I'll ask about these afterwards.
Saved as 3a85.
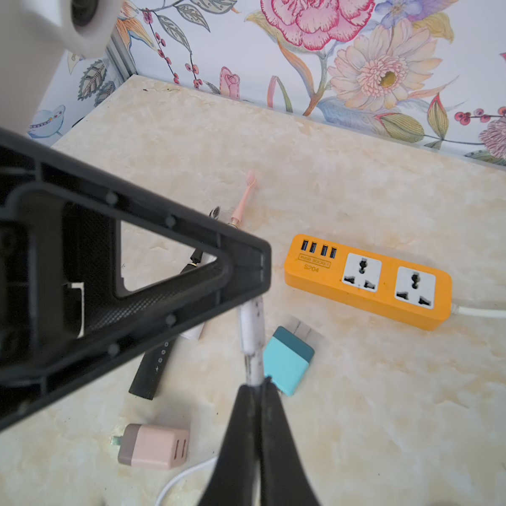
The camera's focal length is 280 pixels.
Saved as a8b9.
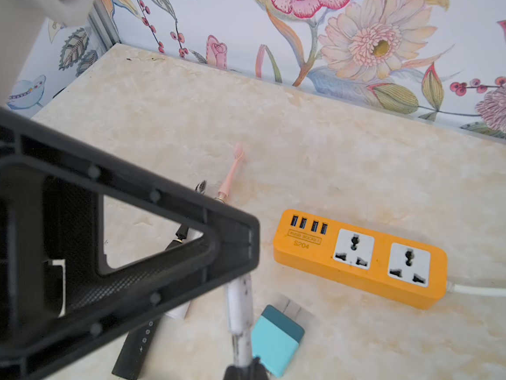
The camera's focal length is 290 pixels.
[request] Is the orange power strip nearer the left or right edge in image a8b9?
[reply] right
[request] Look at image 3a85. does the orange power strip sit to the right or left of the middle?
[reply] right
